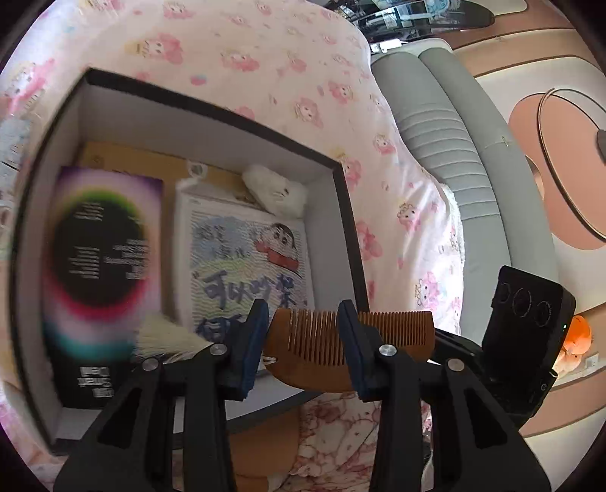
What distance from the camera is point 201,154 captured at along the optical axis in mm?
199

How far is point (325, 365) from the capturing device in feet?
0.359

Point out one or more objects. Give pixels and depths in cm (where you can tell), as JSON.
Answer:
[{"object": "cream bristle tuft", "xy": [167, 339], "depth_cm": 14.0}, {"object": "purple-and-black booklet", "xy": [99, 257]}, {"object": "open black box", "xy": [212, 110], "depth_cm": 14.5}, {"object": "brown wooden comb", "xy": [322, 348], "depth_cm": 11.2}, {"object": "cartoon picture pack", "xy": [246, 261], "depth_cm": 21.4}, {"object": "white plush", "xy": [275, 191], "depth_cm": 23.1}]

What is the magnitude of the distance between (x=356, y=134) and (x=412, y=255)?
0.293 metres

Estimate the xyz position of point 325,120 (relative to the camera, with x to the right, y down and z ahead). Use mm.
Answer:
(51, -263, 429)

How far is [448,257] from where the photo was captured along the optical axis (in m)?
0.477

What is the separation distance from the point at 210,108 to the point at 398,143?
58.9cm

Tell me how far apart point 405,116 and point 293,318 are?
0.998 m

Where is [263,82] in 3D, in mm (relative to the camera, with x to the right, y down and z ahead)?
(-66, -289, 329)

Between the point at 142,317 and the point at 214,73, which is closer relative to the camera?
the point at 142,317

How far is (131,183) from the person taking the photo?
0.143 meters

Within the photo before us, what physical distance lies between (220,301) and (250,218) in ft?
0.289

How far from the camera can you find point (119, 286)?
12.4 cm

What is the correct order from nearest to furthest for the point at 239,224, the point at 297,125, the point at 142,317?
the point at 142,317
the point at 239,224
the point at 297,125

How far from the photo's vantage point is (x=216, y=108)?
0.145 metres

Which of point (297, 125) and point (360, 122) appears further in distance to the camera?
point (360, 122)

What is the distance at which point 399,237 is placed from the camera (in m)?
0.438

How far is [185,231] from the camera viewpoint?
17.5 cm
